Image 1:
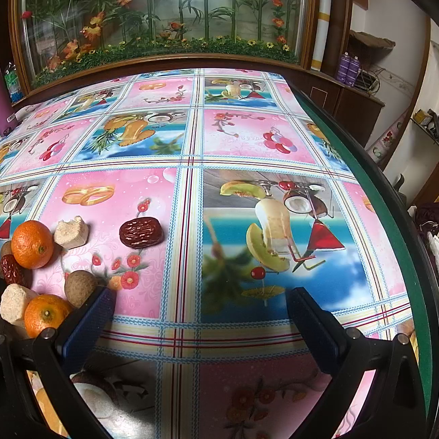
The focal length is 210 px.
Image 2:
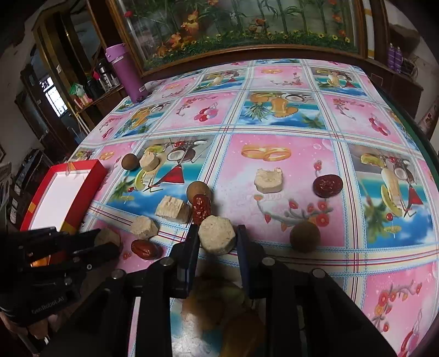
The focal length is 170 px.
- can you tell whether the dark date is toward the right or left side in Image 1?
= left
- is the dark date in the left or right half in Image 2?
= right
